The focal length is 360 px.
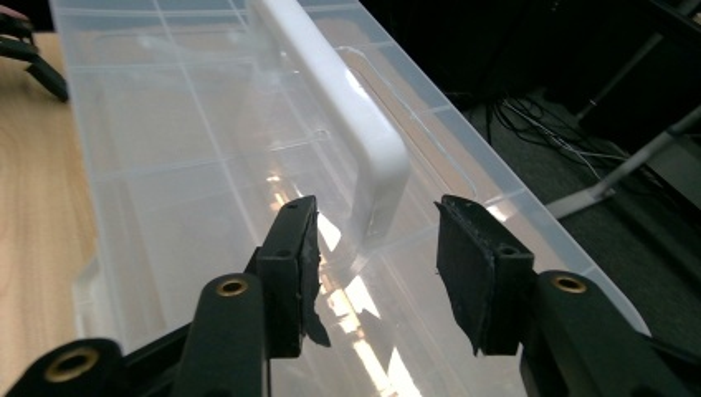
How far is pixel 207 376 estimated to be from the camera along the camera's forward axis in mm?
48

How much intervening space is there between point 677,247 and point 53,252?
1967 mm

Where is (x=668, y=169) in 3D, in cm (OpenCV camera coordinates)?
(114.0, -10.4, 127.5)

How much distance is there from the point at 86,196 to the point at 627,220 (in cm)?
182.6

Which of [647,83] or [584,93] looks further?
[584,93]

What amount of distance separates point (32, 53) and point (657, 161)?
1.71 meters

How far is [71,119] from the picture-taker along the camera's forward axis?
0.35m

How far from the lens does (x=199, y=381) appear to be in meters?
0.05

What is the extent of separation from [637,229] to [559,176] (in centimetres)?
36.5

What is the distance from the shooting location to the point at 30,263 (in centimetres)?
26.7

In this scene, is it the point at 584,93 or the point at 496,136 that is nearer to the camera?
the point at 496,136

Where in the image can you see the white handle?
(348, 108)

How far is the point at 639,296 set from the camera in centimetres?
126.2

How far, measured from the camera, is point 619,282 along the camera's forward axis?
4.207 ft

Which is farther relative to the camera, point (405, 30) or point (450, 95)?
point (450, 95)

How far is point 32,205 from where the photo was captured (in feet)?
0.96

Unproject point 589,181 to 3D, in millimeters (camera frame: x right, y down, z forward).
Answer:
(1055, -77, 1571)

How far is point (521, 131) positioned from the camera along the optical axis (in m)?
1.68
